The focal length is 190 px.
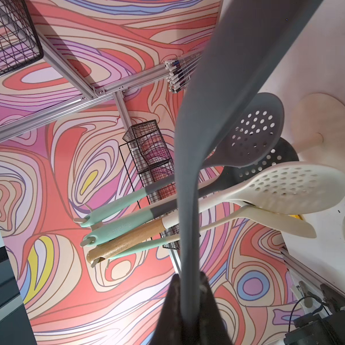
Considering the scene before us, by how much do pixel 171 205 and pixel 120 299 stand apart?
23.59 inches

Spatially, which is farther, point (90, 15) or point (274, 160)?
point (90, 15)

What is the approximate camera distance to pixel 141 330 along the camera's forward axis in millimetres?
699

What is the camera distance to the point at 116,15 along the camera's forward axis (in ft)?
1.593

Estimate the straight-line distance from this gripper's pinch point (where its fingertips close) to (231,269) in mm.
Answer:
693

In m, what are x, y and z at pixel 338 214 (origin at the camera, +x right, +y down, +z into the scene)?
(0.315, 0.074, 0.340)

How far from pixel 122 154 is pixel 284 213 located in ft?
1.959

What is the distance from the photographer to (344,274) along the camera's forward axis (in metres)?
0.377

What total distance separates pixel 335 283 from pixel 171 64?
0.652 m

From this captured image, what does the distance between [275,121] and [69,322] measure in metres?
0.879

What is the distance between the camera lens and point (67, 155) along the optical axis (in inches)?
29.44

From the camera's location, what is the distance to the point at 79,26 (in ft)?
1.586

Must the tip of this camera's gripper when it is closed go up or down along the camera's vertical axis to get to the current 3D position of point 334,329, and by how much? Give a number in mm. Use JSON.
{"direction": "down", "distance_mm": 248}

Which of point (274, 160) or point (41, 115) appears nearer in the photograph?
point (274, 160)

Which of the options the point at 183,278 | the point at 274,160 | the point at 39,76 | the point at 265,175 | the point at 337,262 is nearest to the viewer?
the point at 183,278

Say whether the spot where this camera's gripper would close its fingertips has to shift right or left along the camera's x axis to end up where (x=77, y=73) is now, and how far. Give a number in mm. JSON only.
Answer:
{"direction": "left", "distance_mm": 288}

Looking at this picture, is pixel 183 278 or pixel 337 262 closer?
pixel 183 278

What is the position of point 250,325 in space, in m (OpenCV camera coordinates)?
(0.283, 0.516, 0.674)

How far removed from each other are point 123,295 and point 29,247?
1.224 ft

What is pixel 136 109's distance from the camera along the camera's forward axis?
74.1cm

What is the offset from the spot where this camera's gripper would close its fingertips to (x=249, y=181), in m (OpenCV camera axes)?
(0.093, -0.039, 0.151)

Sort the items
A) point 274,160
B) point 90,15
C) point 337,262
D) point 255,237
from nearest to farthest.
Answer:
point 274,160, point 337,262, point 90,15, point 255,237

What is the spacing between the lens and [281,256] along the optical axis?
0.680 m

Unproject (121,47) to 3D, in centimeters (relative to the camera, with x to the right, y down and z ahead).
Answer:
(-14.8, -34.5, 58.4)

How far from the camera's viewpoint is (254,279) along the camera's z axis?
684mm

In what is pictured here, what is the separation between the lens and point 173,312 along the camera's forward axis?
2.69 inches

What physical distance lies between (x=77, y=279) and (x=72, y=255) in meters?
0.081
